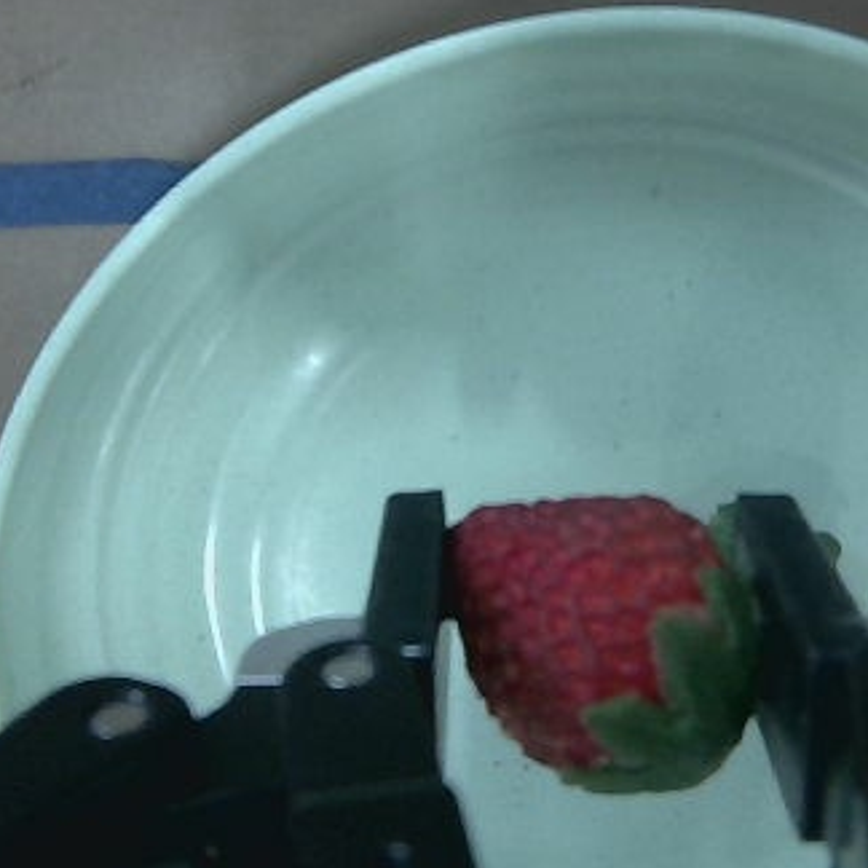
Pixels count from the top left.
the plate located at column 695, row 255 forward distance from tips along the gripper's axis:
5 cm
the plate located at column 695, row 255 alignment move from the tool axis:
2 cm to the right; 3 cm up
